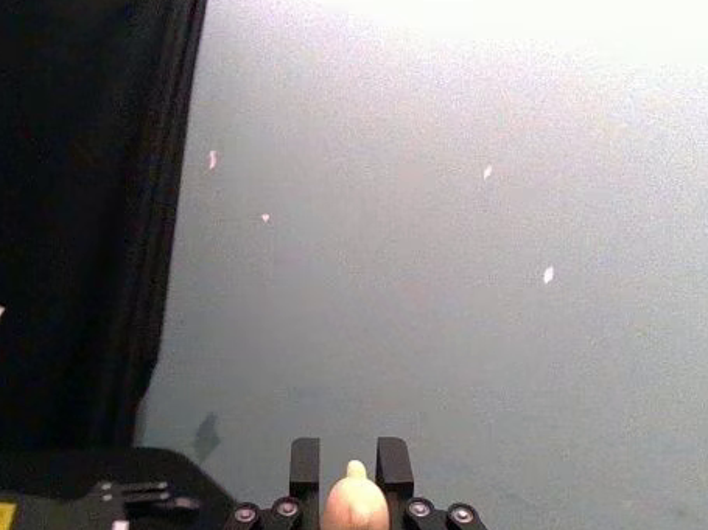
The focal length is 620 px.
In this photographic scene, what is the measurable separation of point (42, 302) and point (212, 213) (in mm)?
315

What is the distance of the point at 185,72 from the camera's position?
1.029 meters

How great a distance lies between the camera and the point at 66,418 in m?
1.001

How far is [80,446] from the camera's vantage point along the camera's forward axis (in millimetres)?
979

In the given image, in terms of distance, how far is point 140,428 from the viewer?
3.373ft

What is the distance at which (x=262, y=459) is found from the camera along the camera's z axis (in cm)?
76.0

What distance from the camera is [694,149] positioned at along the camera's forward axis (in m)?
0.431

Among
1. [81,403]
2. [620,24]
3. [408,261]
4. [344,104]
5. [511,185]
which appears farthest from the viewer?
[81,403]

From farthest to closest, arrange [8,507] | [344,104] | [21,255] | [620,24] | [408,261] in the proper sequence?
[21,255], [344,104], [408,261], [620,24], [8,507]

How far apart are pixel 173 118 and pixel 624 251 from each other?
2.591 feet

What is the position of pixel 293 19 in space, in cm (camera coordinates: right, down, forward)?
(-8.3, -33.5, 82.9)

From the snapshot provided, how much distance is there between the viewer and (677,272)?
1.412 ft

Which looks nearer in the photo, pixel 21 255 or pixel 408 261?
pixel 408 261

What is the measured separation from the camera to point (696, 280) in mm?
422

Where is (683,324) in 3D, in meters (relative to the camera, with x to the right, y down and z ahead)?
(0.222, 0.040, 0.424)

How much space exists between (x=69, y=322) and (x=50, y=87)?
0.376m

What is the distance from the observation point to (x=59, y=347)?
0.978 meters

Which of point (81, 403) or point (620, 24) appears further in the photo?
point (81, 403)

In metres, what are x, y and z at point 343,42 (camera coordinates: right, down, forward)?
(-0.014, -0.270, 0.740)

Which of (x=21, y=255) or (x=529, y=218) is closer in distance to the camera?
(x=529, y=218)

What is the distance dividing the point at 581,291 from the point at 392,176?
0.242 metres

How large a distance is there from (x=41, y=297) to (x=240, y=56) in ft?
1.623

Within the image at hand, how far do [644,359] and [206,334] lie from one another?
0.628m
